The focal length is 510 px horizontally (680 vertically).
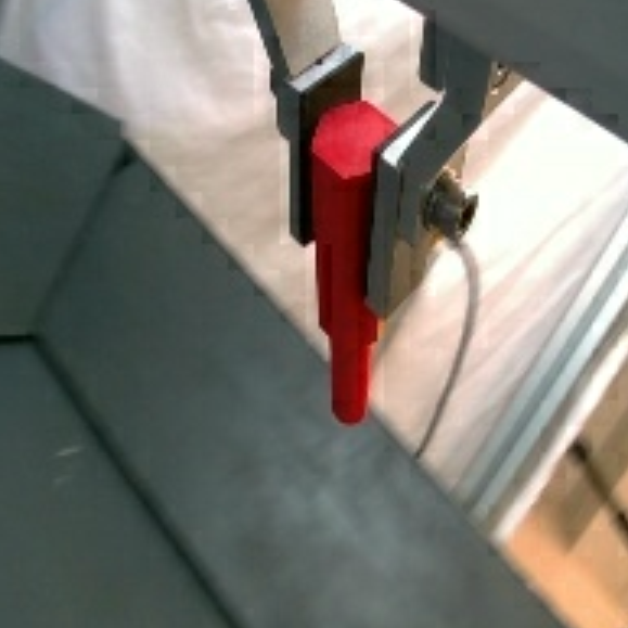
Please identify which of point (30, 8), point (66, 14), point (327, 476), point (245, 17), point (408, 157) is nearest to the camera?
point (408, 157)

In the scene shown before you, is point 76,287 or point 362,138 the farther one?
point 76,287

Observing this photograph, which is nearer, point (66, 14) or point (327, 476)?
point (327, 476)

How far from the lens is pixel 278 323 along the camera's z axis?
55.0 centimetres

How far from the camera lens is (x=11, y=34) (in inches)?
31.66

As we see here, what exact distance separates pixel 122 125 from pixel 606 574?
8.855ft

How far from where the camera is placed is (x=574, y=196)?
530 millimetres

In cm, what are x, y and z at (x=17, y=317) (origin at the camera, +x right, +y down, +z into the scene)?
(-29.1, 0.3, 50.2)

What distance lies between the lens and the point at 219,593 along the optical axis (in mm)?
429

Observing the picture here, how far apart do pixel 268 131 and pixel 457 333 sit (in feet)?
0.93

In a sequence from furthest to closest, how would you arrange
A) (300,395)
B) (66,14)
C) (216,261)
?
(66,14), (216,261), (300,395)

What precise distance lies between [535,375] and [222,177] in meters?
0.40

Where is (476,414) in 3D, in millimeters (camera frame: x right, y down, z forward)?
(176, 82, 544)

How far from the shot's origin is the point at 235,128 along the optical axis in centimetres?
62.9

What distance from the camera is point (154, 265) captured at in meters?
0.57

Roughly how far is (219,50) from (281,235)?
0.631 feet

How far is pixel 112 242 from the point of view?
1.885ft

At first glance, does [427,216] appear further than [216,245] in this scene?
No

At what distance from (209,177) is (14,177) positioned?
0.21 meters

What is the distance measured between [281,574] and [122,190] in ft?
1.26

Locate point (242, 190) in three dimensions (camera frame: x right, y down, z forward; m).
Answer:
(-0.086, -0.111, 0.622)

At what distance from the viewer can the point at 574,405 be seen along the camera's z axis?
0.48 metres

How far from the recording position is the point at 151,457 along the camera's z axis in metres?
0.48
